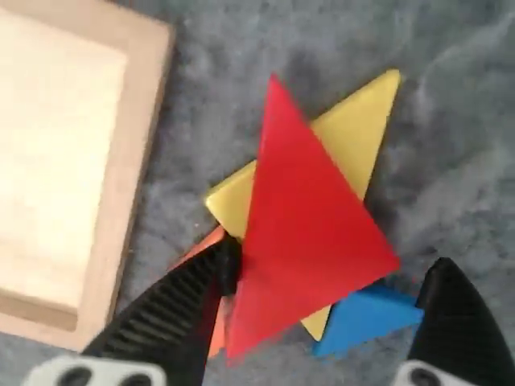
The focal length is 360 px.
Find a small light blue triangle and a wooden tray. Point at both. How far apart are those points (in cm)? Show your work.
Small light blue triangle: pixel (374, 311), depth ~ 12.7 cm
Wooden tray: pixel (84, 63), depth ~ 10.4 cm
Difference across the image ~ 11.9 cm
Depth difference = 12.7 - 10.4 = 2.3 cm
Total distance = sqrt(difference across the image**2 + depth difference**2) = sqrt(11.9**2 + 2.3**2) = 12.1 cm
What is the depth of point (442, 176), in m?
0.117
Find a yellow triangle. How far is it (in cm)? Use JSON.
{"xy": [349, 130], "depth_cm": 10.5}
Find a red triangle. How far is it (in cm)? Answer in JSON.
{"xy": [315, 247], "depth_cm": 11.0}
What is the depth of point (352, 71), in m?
0.106
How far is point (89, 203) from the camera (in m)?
0.120
